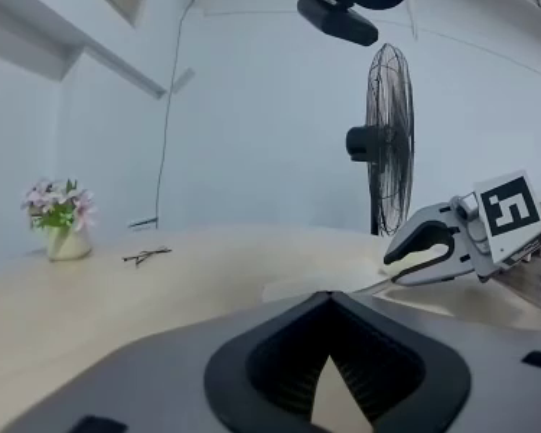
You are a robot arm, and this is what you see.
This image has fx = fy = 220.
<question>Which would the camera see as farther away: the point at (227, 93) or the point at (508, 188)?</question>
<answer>the point at (227, 93)</answer>
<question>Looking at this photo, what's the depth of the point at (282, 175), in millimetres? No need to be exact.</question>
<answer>1497 millimetres</answer>
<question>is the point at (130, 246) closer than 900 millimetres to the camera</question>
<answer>yes</answer>
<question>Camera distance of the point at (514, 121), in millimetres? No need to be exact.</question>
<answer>1129 millimetres</answer>
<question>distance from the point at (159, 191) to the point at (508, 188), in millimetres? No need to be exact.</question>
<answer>1686 millimetres</answer>
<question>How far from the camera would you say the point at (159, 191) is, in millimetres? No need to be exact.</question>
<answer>1486 millimetres</answer>
